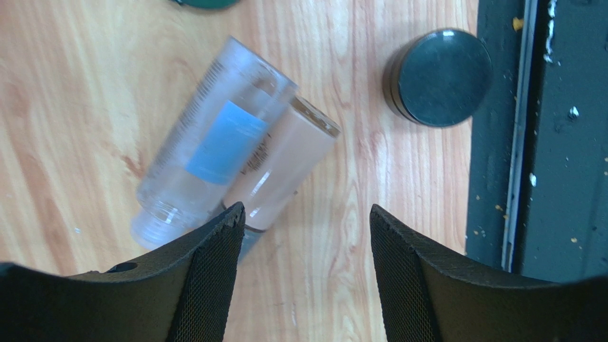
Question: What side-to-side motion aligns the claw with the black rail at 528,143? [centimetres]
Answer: Right by 13.5 cm

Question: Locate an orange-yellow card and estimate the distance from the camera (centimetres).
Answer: I can't see the orange-yellow card here.

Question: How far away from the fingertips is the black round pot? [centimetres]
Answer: 8.9 cm

